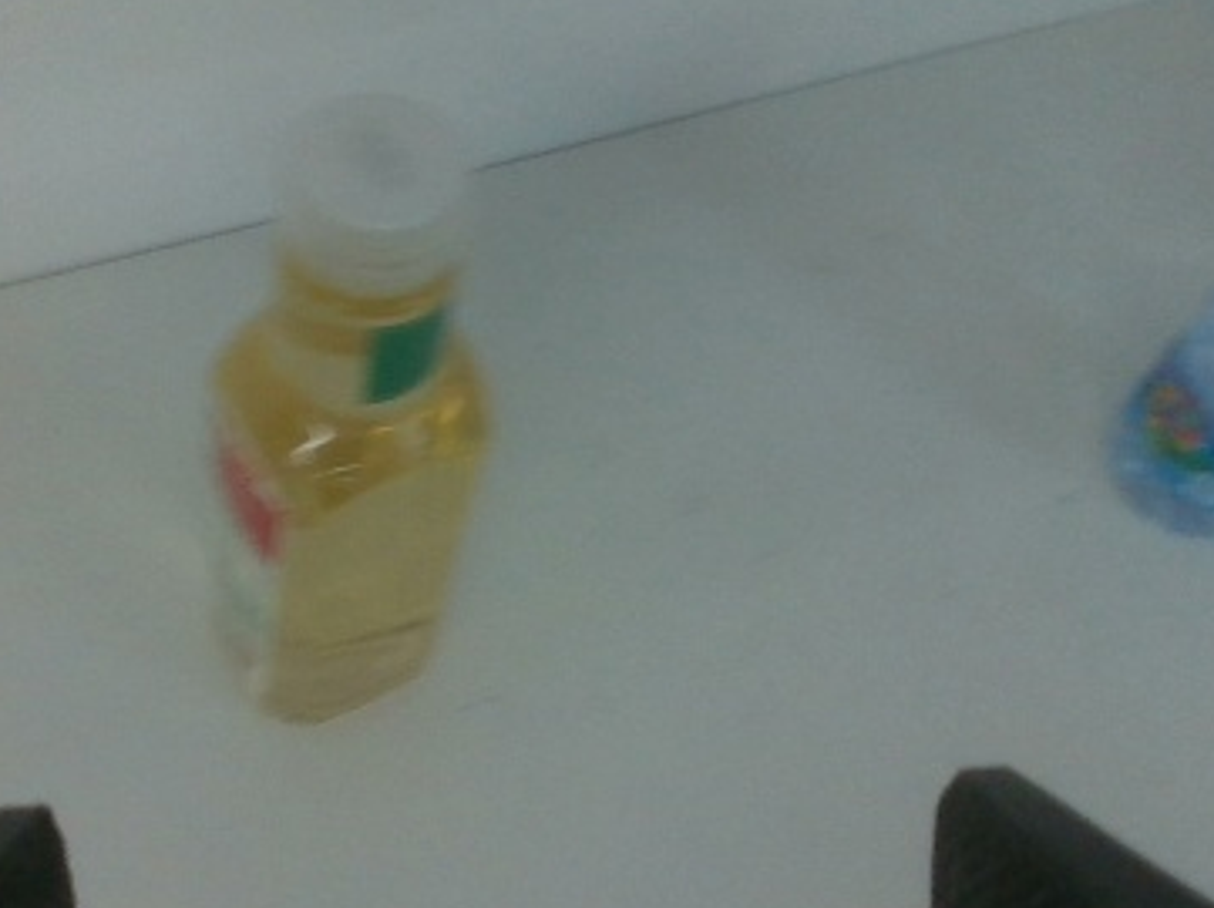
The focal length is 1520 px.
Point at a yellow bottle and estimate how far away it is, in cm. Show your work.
Pixel: (344, 438)
Edge pixels: (216, 408), (489, 408)
Apparent span = 489 - 216 = 273 px
Actual span ≈ 6.7 cm
Depth = focal length * actual span / apparent span = 1520 * 6.7 / 273 = 37.3 cm
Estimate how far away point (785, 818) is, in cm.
46.6
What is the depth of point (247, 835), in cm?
44.4
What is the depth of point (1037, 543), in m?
0.536
